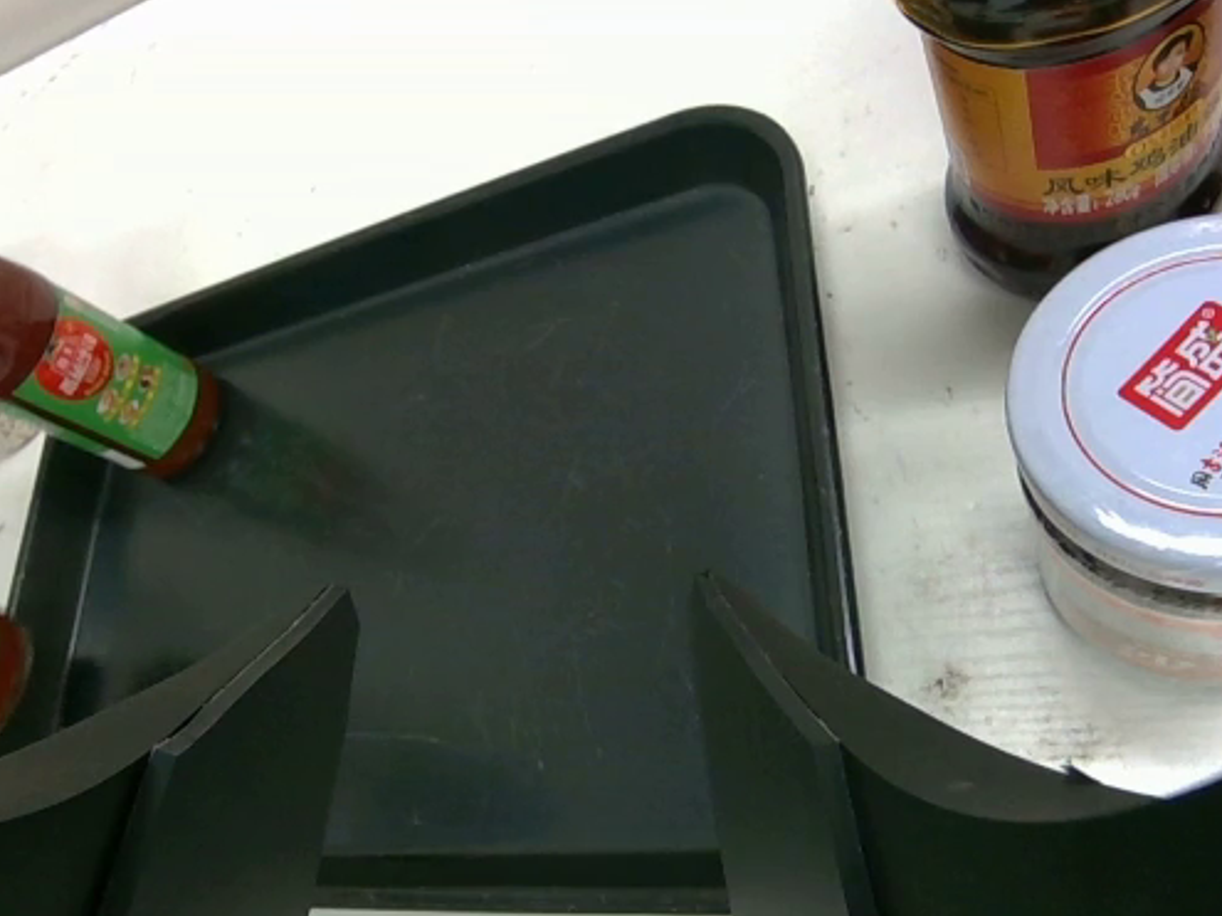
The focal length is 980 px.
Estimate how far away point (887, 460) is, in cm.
26.7
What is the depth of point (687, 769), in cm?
26.3
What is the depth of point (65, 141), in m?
0.583
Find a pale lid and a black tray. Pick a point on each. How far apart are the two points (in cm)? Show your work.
Pale lid: pixel (1176, 376), depth ≈ 15.1 cm
Black tray: pixel (551, 381), depth ≈ 33.4 cm
Difference in the image plane ≈ 10.0 cm
Depth difference = 33.4 − 15.1 = 18.3 cm
Straight-line distance = √(difference in the image plane² + depth difference²) = √(10.0² + 18.3²) = 20.9 cm
